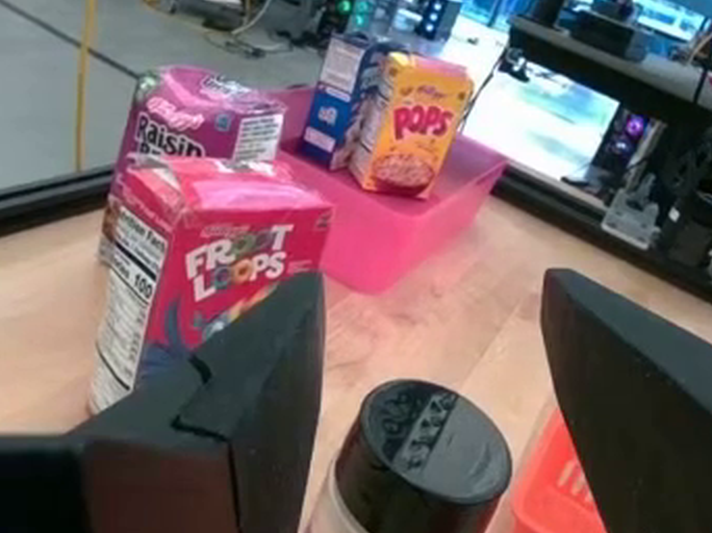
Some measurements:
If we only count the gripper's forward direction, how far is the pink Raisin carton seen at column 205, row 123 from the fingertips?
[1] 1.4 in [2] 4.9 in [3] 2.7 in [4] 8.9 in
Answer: 4
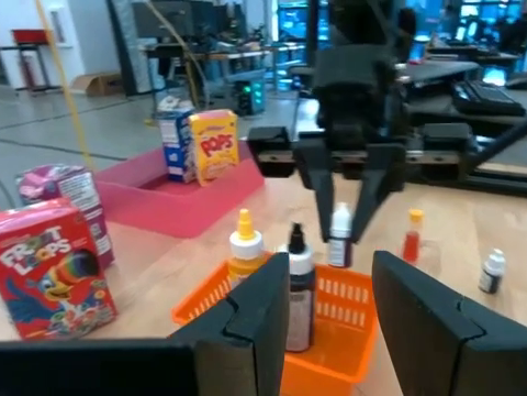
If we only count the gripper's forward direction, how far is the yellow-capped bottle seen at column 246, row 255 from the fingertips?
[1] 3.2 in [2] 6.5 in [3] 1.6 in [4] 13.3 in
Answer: 2
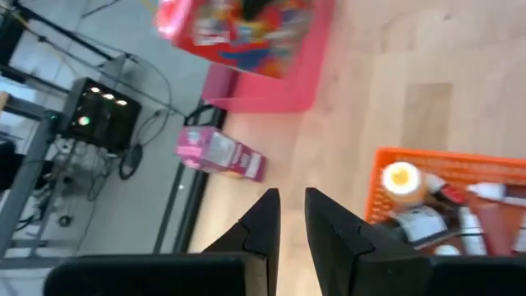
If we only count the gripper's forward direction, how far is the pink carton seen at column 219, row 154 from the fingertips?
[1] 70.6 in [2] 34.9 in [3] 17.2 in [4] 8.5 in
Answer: 4
